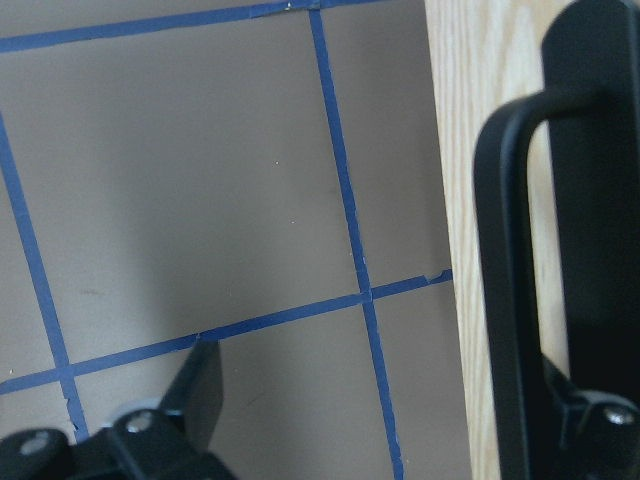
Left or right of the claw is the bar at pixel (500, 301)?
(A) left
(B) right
B
